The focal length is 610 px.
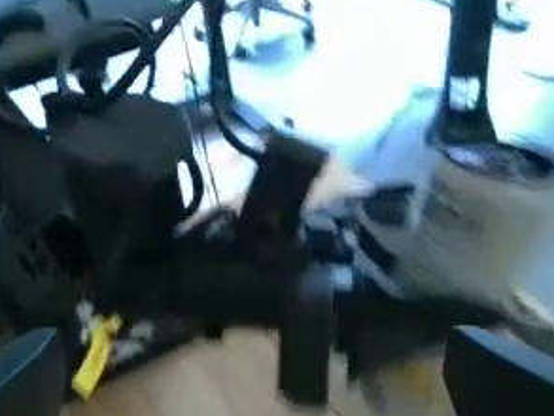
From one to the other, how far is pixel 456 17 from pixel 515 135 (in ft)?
1.648

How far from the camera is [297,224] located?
1.058ft

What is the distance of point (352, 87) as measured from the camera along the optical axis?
9.083 feet

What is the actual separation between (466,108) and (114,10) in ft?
5.247

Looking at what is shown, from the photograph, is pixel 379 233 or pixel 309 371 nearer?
pixel 309 371

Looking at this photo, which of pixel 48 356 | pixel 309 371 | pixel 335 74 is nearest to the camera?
pixel 48 356

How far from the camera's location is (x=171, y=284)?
1.035ft

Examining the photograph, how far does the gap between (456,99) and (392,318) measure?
6.858ft

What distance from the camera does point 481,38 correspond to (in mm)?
2143

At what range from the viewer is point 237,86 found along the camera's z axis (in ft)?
9.522

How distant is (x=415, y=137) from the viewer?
239.3cm

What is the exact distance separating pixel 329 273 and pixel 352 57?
2.820m

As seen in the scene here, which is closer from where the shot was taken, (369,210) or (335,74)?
(369,210)

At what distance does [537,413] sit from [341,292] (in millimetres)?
198

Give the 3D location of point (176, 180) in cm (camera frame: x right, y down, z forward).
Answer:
(-4.8, -1.3, 28.9)

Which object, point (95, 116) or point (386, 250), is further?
point (386, 250)

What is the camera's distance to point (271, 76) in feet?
9.653

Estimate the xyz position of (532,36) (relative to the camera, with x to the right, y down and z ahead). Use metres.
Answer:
(1.120, -0.755, 2.924)

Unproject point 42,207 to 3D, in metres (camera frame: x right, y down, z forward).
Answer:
(-0.137, -0.001, 0.345)

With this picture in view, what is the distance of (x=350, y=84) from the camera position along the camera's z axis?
2787mm

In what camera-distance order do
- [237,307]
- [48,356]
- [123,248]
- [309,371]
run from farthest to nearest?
[237,307]
[123,248]
[309,371]
[48,356]

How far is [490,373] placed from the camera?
0.095 m

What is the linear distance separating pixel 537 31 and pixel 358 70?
32.37 inches
